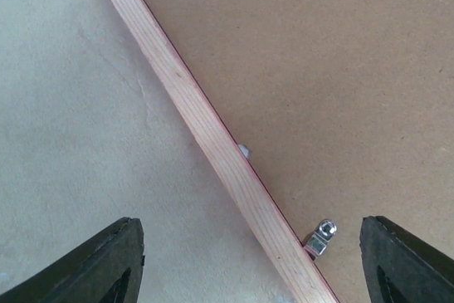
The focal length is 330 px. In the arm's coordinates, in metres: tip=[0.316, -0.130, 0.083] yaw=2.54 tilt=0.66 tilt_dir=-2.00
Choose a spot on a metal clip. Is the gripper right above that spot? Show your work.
Metal clip: pixel (314, 246)
Going straight down, the gripper lands at: (270, 217)
Gap right in the image ≈ 0.020 m
Gap up in the image ≈ -0.014 m
Image right, in the arm's axes = (cos(yaw), sin(yaw)) = (cos(2.54), sin(2.54)) = (-0.824, 0.566)
Image up, in the arm's axes = (-sin(yaw), cos(yaw)) = (-0.566, -0.824)
Move = gap right * image right + gap up * image up = 0.020 * (-0.824, 0.566) + (-0.014) * (-0.566, -0.824) = (-0.009, 0.023) m
Target = tip + move = (0.316, -0.130) + (-0.009, 0.023) = (0.307, -0.107) m
Length of the move = sqrt((-0.009)^2 + 0.023^2) = 0.025 m
Lined up (within 0.02 m)? 0.025 >= 0.02, so no
